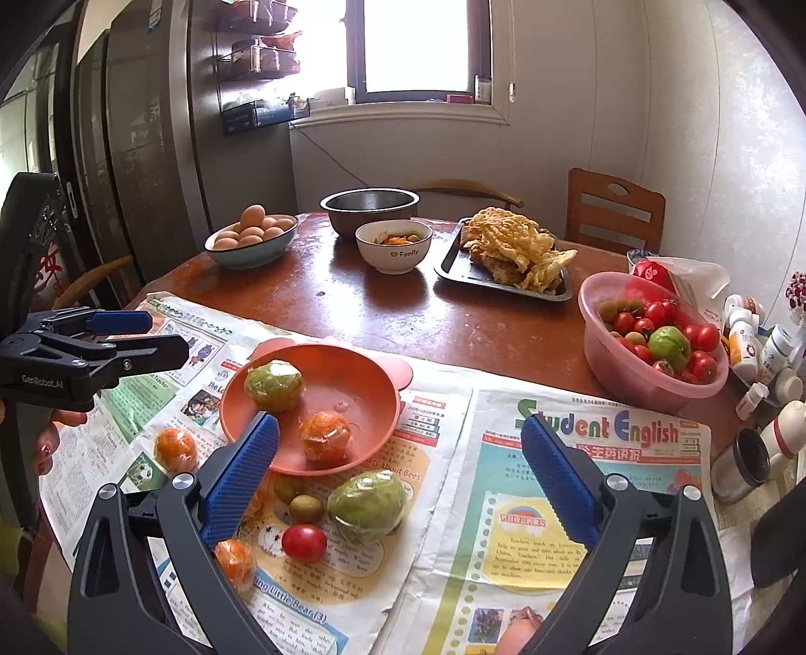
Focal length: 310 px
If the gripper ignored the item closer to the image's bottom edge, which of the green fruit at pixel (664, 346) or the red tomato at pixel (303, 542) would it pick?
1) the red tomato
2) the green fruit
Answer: 2)
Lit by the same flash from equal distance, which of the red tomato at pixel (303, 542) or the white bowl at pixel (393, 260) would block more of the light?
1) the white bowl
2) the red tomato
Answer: 1)
